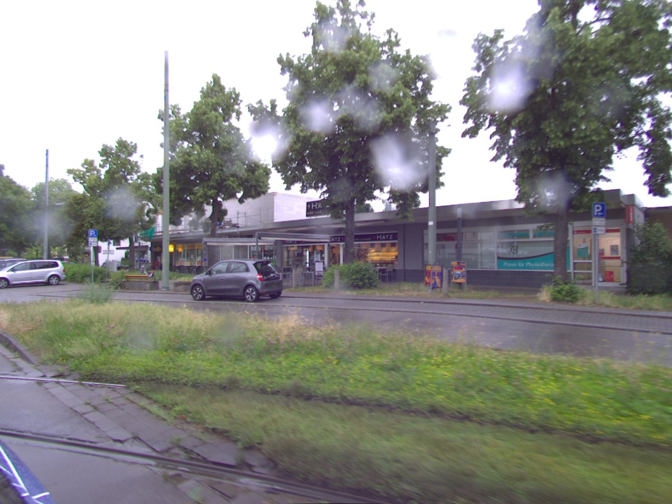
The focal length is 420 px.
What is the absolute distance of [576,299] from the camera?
40.8 ft

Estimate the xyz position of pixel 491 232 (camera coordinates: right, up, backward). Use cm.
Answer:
(767, 94, -2068)

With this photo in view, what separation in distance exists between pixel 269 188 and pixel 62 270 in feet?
48.7

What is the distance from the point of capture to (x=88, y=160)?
40.9 m

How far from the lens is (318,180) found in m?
17.9

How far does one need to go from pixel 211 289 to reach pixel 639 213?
1735 cm

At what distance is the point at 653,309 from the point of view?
11.2 metres

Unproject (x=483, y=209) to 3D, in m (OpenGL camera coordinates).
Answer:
(6.74, 1.87, -19.14)

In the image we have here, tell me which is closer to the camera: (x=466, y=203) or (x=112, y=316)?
(x=112, y=316)

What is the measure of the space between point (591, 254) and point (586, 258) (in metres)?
2.21

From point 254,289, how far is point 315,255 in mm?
18699

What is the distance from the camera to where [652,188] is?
1345 cm

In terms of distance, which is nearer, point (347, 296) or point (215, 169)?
point (347, 296)

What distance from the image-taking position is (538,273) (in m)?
18.8

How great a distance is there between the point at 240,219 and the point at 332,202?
55.3 feet

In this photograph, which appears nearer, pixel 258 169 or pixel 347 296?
pixel 347 296

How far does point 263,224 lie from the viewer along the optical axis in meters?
32.1

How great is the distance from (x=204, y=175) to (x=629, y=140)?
20.6 m

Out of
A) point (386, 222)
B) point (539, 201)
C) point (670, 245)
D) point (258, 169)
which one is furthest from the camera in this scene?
point (258, 169)

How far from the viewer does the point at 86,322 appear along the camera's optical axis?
7.35m

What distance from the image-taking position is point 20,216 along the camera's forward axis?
47.8m

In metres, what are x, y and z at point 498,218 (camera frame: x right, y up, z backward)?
(7.83, 1.58, -20.10)

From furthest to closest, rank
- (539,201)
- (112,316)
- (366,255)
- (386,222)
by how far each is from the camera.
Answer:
1. (366,255)
2. (386,222)
3. (539,201)
4. (112,316)
